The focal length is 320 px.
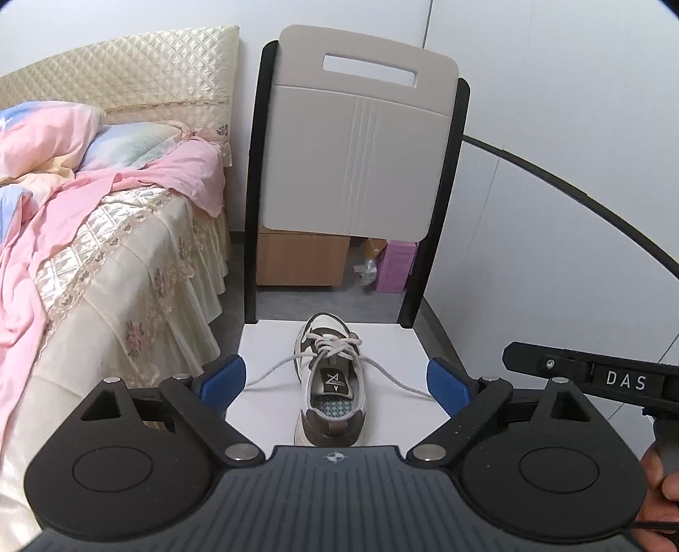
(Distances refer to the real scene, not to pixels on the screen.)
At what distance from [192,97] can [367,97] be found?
0.99 meters

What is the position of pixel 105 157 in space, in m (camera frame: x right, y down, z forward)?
(-0.677, -0.373, 0.704)

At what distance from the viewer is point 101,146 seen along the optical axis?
72.2cm

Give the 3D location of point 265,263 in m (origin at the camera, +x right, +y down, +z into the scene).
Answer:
(-0.268, -0.081, 1.223)

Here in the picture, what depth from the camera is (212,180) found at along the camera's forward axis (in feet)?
3.17

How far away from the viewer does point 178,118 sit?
106.1 centimetres

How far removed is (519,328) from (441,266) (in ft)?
1.54

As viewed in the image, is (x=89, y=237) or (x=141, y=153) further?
(x=141, y=153)

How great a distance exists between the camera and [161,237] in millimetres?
559

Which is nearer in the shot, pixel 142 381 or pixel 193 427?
pixel 193 427

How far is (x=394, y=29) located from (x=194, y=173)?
115.6 centimetres

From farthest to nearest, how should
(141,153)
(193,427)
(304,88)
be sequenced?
1. (141,153)
2. (304,88)
3. (193,427)

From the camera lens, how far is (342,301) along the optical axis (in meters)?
1.36

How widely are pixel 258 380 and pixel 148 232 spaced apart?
1.133ft

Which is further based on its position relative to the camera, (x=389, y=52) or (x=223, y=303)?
(x=223, y=303)

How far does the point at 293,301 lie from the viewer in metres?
1.30

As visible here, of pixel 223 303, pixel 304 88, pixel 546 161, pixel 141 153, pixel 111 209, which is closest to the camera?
pixel 304 88

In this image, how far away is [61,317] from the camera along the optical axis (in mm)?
286

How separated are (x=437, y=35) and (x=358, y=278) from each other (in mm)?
1233

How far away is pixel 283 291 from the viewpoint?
134.4 cm

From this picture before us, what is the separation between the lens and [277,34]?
105.5 centimetres

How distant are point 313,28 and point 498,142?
0.71 meters

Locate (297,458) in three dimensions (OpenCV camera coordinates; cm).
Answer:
(-0.7, 3.5, 5.7)
